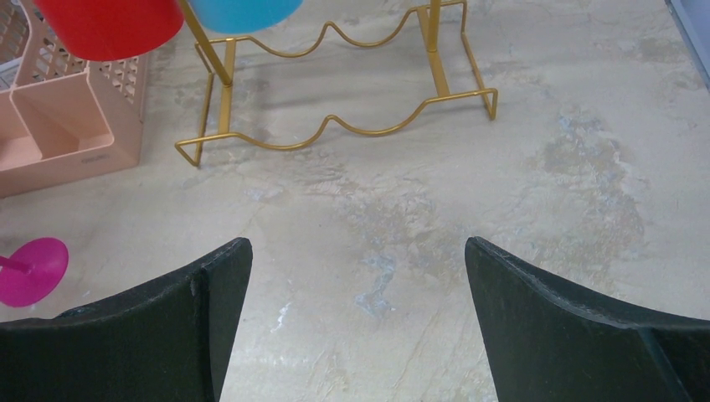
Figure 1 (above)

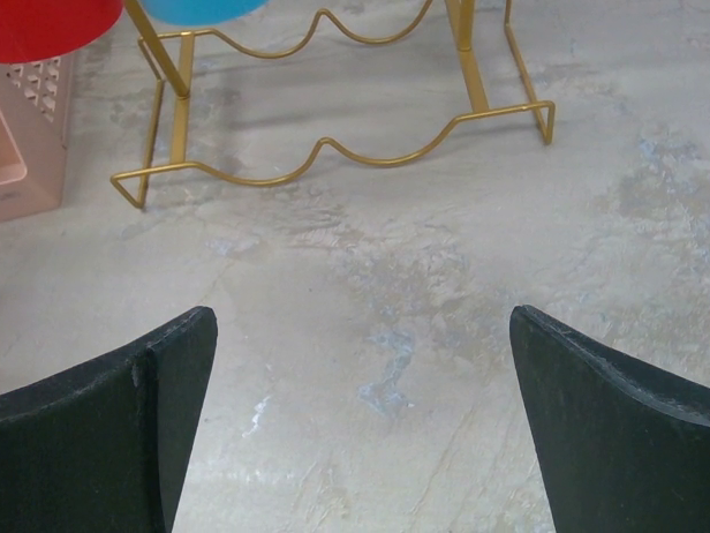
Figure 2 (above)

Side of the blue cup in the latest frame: left.
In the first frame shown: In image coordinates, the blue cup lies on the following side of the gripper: left.
